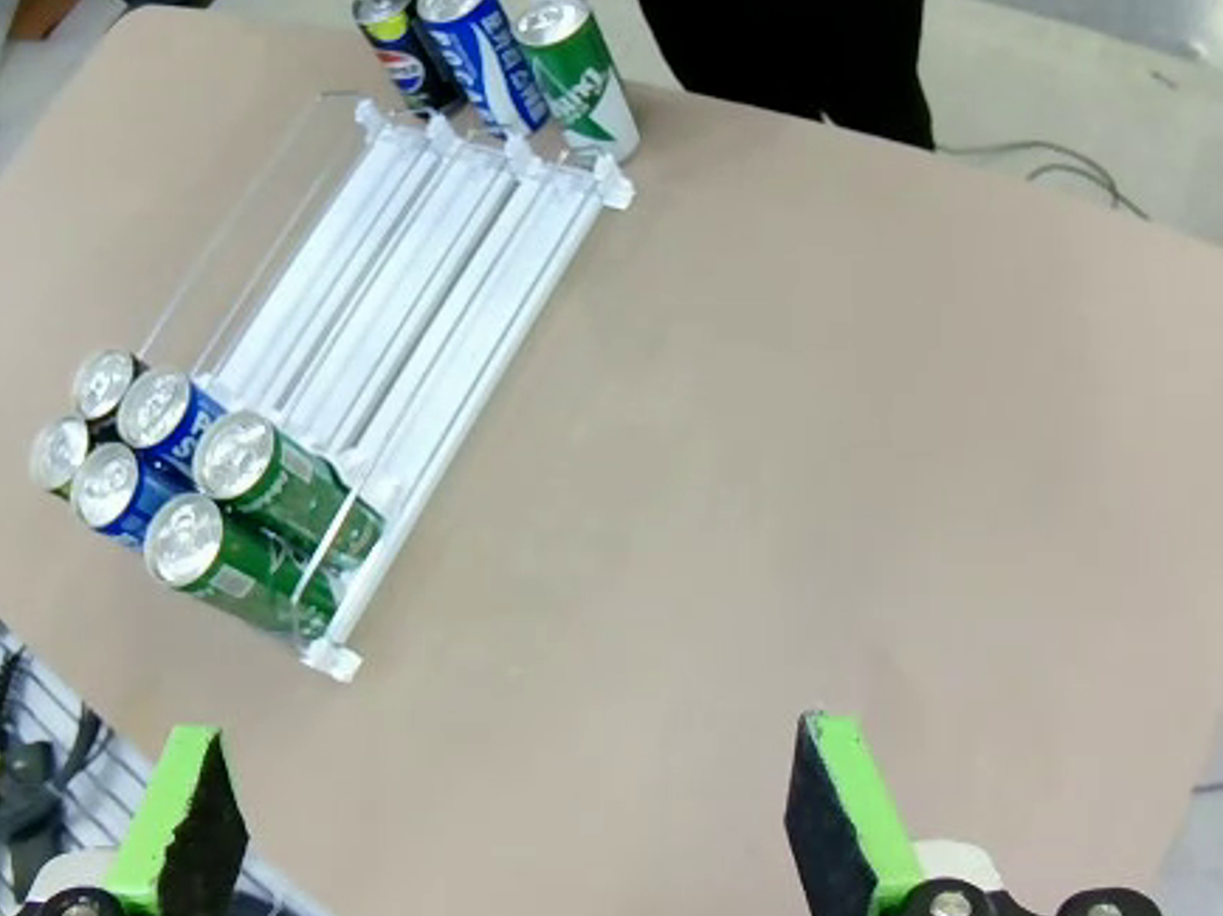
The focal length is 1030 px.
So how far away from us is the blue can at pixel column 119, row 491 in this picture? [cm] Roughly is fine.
55 cm

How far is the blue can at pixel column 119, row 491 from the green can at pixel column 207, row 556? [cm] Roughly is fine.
8 cm

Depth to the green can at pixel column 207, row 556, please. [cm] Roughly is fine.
51 cm

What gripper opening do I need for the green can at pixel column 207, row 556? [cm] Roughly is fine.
5 cm

